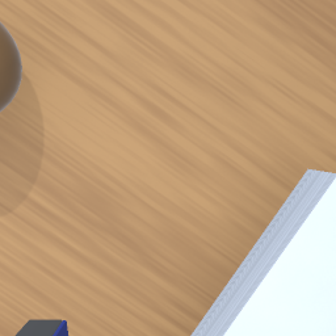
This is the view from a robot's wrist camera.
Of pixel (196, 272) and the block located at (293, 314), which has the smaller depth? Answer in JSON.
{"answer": "block located at (293, 314)"}
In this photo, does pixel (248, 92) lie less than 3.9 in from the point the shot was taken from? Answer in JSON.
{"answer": false}
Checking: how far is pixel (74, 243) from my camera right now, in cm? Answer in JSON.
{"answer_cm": 22.4}
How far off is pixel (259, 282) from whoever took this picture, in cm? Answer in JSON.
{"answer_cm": 15.8}
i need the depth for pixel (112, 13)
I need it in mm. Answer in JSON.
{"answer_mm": 217}
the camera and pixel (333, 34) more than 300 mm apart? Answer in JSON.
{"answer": false}
